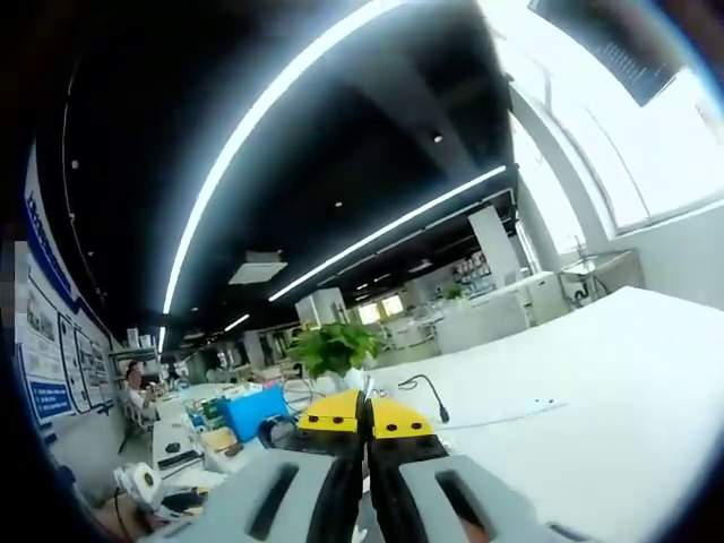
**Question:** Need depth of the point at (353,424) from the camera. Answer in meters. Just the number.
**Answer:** 0.076

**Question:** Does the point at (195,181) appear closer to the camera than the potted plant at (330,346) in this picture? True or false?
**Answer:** False

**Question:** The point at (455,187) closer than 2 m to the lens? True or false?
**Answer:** False

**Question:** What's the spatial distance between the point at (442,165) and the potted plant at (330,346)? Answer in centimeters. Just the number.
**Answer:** 306.7

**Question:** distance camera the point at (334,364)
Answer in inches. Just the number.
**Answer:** 34.5

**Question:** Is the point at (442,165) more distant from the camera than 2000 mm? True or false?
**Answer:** True

